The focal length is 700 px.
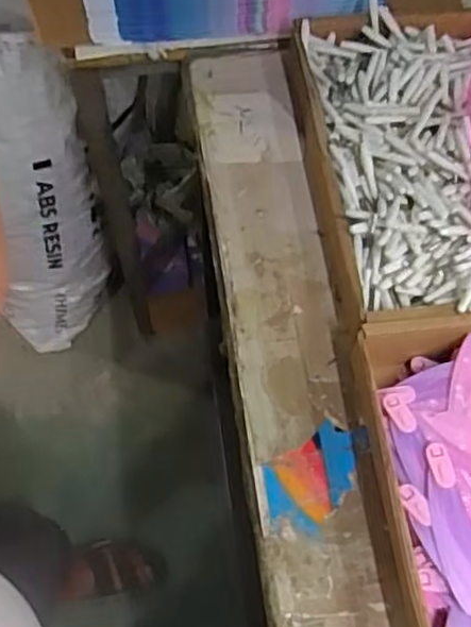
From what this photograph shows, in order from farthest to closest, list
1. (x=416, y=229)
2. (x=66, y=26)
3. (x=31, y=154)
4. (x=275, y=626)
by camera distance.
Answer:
(x=31, y=154) > (x=66, y=26) > (x=416, y=229) > (x=275, y=626)

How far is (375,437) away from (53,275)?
89.1cm

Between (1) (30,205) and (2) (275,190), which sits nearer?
(2) (275,190)

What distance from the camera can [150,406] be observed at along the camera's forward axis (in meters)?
1.34

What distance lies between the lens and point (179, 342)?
54.51 inches

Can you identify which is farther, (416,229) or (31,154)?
(31,154)

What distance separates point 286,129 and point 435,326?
30.4cm

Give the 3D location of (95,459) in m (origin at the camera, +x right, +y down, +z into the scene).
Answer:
(-0.264, 0.278, 1.318)

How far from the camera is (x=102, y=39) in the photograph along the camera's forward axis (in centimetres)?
82.5

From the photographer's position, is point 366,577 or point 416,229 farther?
point 416,229

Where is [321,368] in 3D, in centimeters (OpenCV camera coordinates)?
(8.0, 5.1, 63.6)

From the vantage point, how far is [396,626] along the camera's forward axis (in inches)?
20.66

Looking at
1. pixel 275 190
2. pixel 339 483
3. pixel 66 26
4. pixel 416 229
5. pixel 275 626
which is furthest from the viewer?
pixel 66 26

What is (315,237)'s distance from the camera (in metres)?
0.70

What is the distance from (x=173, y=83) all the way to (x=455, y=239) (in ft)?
1.99

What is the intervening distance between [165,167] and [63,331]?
49.4cm

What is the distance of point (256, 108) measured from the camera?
79.3 centimetres

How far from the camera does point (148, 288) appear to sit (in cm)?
133.0

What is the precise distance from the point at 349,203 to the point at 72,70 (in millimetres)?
384

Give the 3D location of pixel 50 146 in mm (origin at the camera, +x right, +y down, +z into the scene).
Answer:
(-277, -250, 1075)

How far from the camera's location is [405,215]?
65.6 cm

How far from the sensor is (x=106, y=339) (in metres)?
1.45

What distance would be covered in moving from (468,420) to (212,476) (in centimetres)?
79.2
